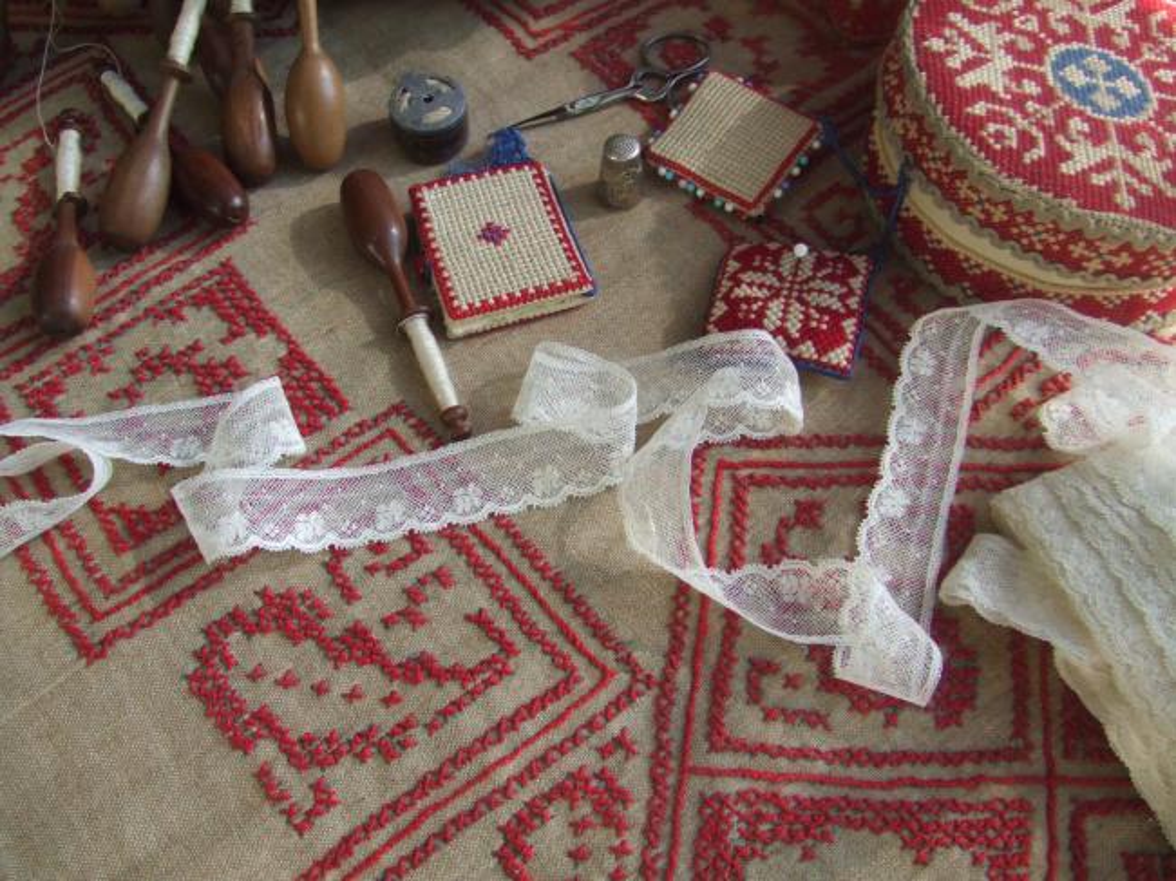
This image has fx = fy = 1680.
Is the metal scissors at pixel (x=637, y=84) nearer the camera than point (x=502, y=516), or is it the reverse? point (x=502, y=516)
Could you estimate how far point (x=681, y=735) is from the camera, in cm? about 51.8 centimetres
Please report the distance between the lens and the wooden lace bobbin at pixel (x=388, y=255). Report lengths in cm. about 58.2 centimetres
